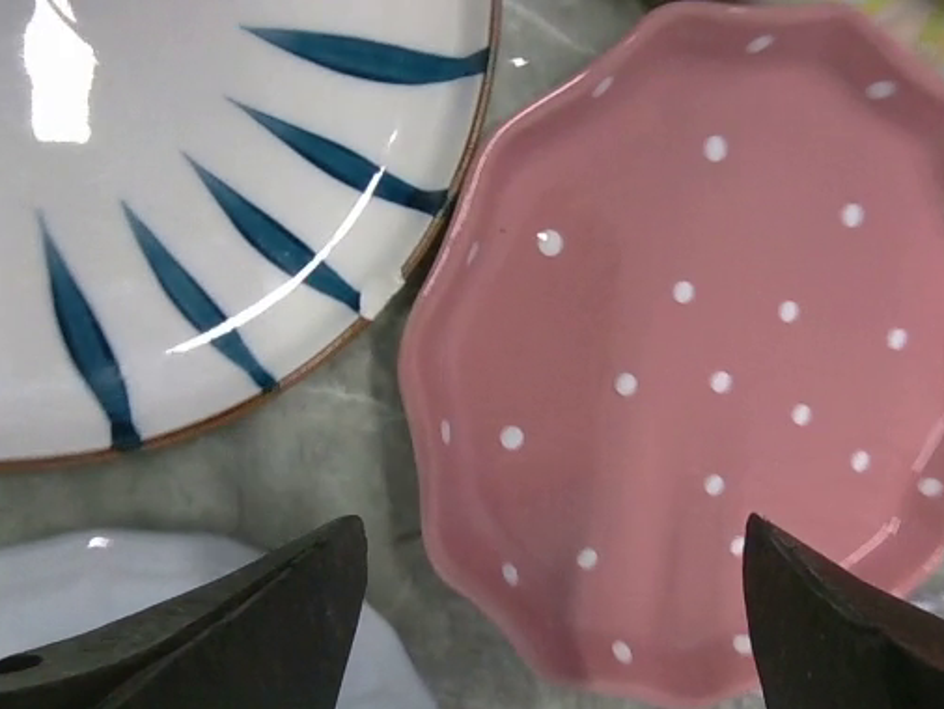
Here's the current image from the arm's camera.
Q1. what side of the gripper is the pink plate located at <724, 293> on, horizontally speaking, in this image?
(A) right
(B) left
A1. A

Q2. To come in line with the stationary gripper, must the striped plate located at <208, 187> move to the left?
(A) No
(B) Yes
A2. A

